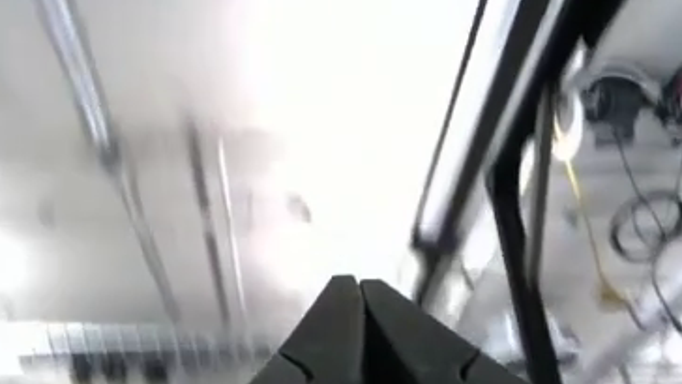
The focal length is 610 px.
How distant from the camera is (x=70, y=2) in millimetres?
836

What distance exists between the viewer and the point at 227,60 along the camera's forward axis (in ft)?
3.049

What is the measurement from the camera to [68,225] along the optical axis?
3.984 feet

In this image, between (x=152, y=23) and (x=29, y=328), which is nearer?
(x=152, y=23)

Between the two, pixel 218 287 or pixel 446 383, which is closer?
pixel 446 383

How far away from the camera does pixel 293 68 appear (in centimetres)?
94.4

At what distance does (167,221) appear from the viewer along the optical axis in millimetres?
1224

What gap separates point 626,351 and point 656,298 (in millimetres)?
269

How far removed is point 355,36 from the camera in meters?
0.904

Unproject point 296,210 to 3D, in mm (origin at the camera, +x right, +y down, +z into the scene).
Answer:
(-90, 37, 1210)

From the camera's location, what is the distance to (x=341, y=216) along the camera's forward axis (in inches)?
48.18

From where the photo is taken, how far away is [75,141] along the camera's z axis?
41.05 inches

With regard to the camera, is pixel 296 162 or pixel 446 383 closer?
pixel 446 383

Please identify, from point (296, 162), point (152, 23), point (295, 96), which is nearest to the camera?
point (152, 23)

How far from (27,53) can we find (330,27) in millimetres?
462

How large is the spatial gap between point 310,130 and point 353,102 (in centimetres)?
9.5

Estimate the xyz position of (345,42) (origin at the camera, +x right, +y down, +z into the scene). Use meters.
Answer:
(0.005, -0.222, 0.910)

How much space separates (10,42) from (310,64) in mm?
450

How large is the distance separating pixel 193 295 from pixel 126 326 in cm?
24.1

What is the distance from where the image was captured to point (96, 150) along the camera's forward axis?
1060 mm

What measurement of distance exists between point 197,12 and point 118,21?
11.8 centimetres

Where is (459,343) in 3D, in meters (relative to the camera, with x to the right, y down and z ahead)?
(0.015, 0.020, 0.079)

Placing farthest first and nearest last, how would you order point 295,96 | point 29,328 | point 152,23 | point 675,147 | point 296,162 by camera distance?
point 29,328
point 675,147
point 296,162
point 295,96
point 152,23
